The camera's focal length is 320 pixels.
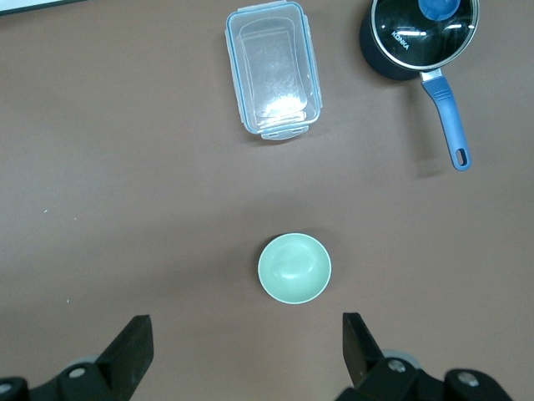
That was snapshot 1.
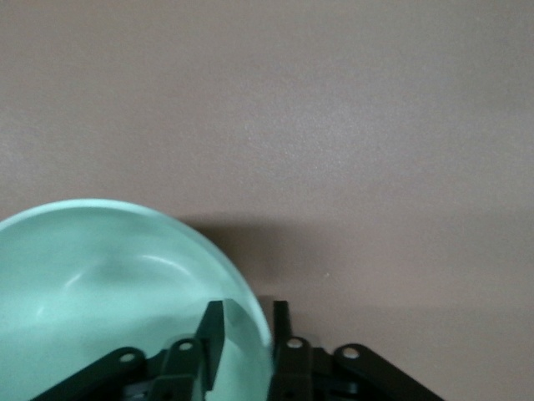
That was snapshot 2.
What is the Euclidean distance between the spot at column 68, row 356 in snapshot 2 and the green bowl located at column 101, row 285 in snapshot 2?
3.5 centimetres or so.
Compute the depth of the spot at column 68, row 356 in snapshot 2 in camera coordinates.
About 14.8 centimetres.
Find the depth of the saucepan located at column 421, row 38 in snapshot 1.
The depth is 51.5 centimetres.
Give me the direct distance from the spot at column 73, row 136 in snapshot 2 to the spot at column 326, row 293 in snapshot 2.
Best guess: 14.8 centimetres.
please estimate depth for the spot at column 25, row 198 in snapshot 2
15.9 centimetres or so.
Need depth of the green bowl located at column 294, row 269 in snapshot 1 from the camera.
Maybe 62.9 centimetres.
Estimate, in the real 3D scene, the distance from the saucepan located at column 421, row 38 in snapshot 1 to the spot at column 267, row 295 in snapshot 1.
I get 52.9 centimetres.
